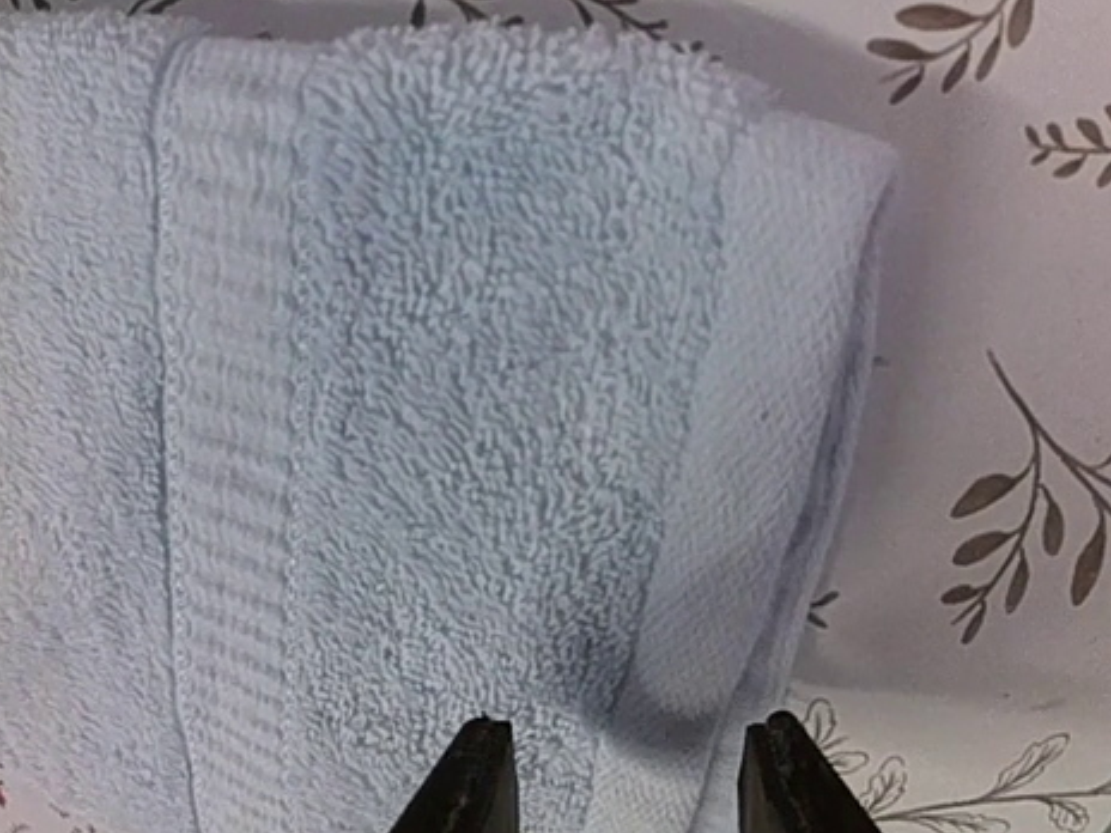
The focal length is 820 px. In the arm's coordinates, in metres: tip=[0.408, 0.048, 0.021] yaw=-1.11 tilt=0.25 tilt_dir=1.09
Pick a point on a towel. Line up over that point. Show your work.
Towel: pixel (329, 403)
Going straight down, the gripper lands at: (636, 708)
Gap right in the image ≈ -0.039 m
Gap up in the image ≈ 0.041 m
Image right, in the arm's axes = (cos(yaw), sin(yaw)) = (cos(-1.11), sin(-1.11)) = (0.445, -0.896)
Image up, in the arm's axes = (-sin(yaw), cos(yaw)) = (0.896, 0.445)
Move = gap right × image right + gap up × image up = -0.039 × (0.445, -0.896) + 0.041 × (0.896, 0.445) = (0.019, 0.053) m
Target = tip + move = (0.408, 0.048) + (0.019, 0.053) = (0.427, 0.101) m
Length of the move = √(0.019² + 0.053²) = 0.056 m
Lined up before moving (within 0.02 m)? 0.056 ≥ 0.02, so no
